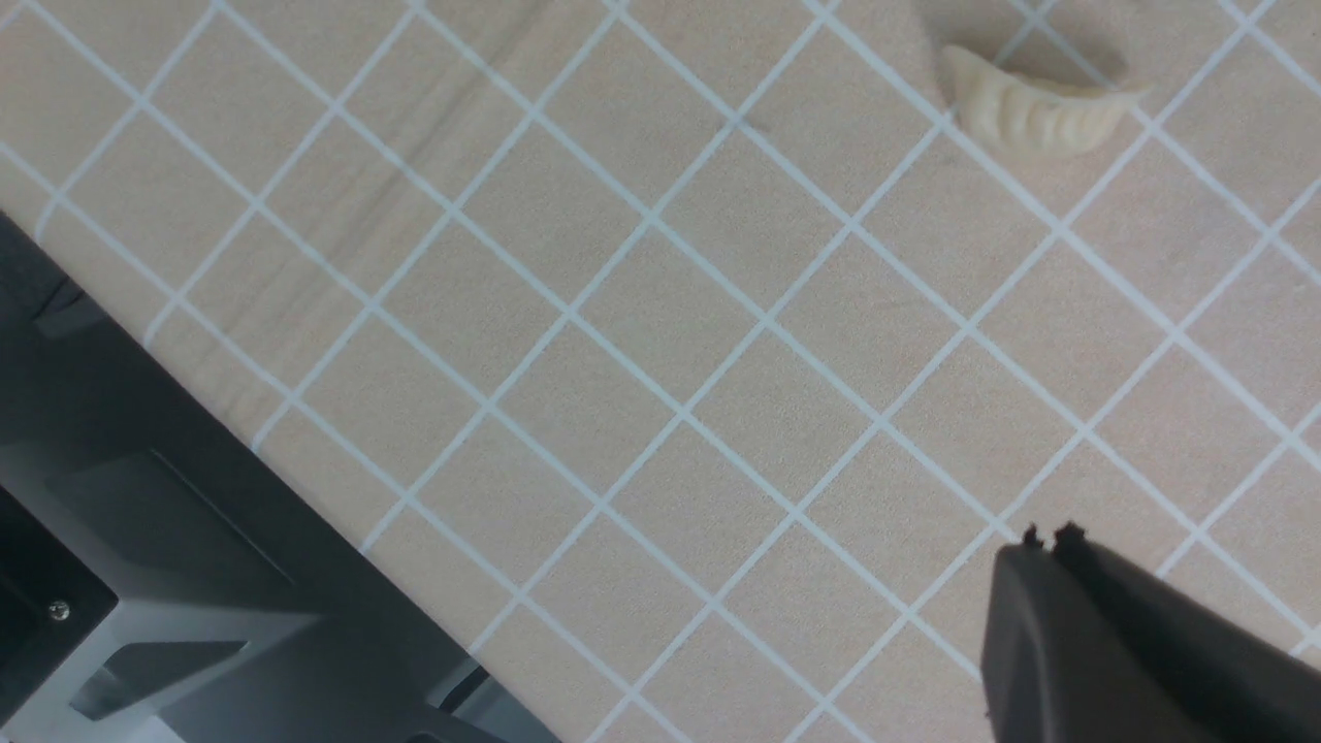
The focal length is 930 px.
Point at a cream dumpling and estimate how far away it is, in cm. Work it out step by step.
Pixel: (1037, 103)
Opposite edges: (950, 96), (1115, 129)
Span in the image = √((1115 - 950)² + (129 - 96)²) = 168 px
Actual span ≈ 4.9 cm
Depth = focal length · actual span / span in the image = 930 · 4.9 / 168 = 27.1 cm
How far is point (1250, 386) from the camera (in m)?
0.295
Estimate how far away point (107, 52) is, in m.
0.304
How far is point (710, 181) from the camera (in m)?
0.298
